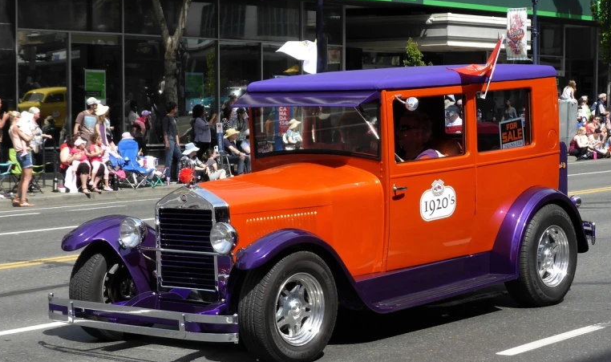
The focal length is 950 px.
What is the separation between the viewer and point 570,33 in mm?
40723

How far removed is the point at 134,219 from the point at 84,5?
1813cm

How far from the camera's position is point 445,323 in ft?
24.8

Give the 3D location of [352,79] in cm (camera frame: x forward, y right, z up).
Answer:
(724, 36, 78)

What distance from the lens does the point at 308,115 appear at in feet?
24.1

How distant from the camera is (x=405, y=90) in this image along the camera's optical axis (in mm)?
7117

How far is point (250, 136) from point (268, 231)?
163cm

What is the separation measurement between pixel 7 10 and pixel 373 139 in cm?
1741

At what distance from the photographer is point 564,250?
27.1 feet

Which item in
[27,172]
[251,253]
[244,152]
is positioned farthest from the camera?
[244,152]

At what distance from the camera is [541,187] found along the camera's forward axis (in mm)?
8231

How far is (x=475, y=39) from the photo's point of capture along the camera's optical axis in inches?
1278

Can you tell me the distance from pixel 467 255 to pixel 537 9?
29.8 metres

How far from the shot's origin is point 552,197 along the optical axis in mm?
8082

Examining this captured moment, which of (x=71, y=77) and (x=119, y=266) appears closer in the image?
(x=119, y=266)

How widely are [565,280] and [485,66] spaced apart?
2028 millimetres

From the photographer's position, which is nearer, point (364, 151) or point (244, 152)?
point (364, 151)

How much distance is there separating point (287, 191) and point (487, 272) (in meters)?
2.15

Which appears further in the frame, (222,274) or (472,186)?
(472,186)

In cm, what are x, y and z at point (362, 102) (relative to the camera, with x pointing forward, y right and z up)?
(683, 41, 57)

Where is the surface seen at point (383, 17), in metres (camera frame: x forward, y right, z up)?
(32.92, 2.72, 5.69)

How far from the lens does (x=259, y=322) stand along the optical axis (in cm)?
597

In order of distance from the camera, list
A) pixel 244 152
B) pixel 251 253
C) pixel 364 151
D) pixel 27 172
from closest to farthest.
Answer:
pixel 251 253 < pixel 364 151 < pixel 27 172 < pixel 244 152
